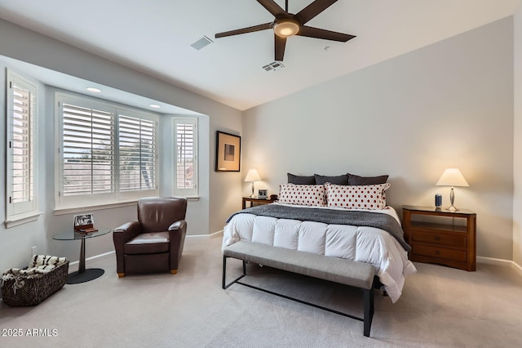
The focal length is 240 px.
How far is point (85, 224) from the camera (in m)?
2.94
